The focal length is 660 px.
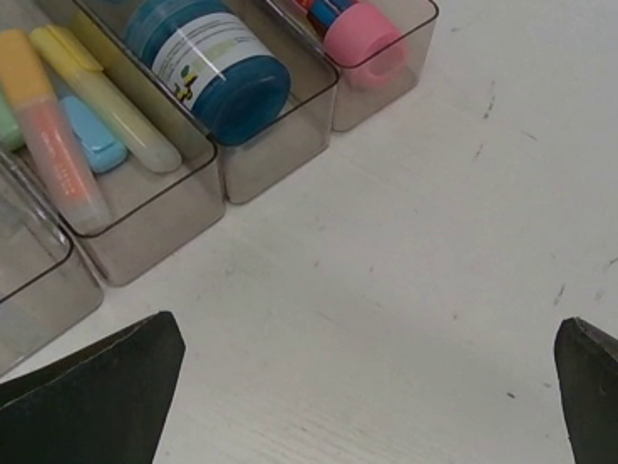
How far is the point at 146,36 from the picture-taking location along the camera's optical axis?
0.364 m

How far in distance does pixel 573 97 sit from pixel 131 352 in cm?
38.8

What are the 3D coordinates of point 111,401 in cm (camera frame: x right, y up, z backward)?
(-3.5, -3.0, -12.1)

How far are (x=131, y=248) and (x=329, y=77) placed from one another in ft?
0.455

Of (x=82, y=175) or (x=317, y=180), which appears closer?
(x=82, y=175)

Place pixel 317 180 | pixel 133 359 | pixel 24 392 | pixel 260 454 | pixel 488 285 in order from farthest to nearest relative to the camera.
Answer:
pixel 317 180
pixel 488 285
pixel 260 454
pixel 133 359
pixel 24 392

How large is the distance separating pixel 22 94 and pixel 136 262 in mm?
111

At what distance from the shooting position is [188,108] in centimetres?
35.2

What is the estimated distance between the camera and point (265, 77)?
359 mm

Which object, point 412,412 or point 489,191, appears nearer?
point 412,412

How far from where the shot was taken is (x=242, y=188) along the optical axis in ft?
1.210

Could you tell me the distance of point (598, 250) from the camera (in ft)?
1.242

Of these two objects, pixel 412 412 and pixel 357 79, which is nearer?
pixel 412 412

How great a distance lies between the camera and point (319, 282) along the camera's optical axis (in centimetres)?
36.4

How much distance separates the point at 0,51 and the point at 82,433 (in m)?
0.324

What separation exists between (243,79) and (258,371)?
151 mm

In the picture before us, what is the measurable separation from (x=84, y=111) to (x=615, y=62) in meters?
0.352

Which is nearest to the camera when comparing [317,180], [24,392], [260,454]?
[24,392]

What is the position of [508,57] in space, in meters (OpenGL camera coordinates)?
(0.138, 0.121, -0.446)

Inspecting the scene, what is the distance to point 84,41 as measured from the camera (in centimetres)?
40.5

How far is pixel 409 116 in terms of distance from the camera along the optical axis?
41.9 cm

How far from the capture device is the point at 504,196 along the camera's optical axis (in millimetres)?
394

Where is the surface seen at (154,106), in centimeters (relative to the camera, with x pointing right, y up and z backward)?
(-8.2, 6.8, -37.2)
